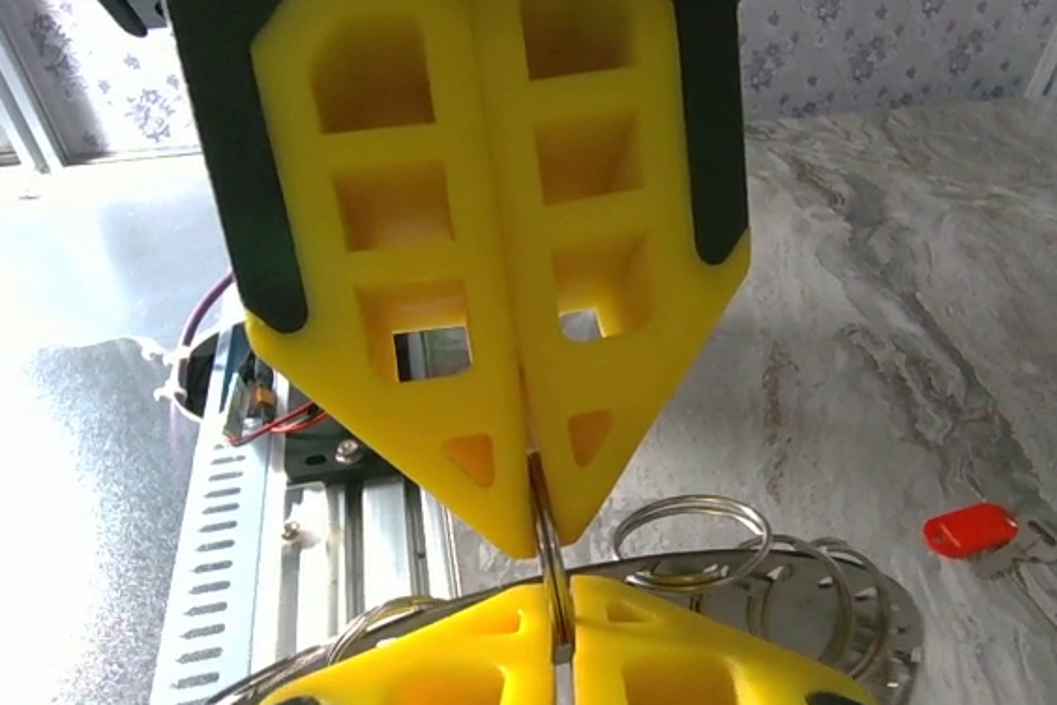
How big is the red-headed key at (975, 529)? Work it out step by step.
Actual size ~ 4.7 cm
Opposite edges: (926, 545), (1014, 518)
Size in pixels = sqrt((1014 - 926)**2 + (545 - 518)**2) = 92 px
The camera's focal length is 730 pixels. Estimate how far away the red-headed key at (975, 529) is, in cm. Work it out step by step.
Depth = focal length * actual size / size in pixels = 730 * 4.7 / 92 = 37.3 cm
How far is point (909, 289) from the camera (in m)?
0.509
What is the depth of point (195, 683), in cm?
30.6
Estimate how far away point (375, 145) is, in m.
0.069
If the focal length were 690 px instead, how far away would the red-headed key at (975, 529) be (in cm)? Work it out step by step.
Depth = focal length * actual size / size in pixels = 690 * 4.7 / 92 = 35.2 cm
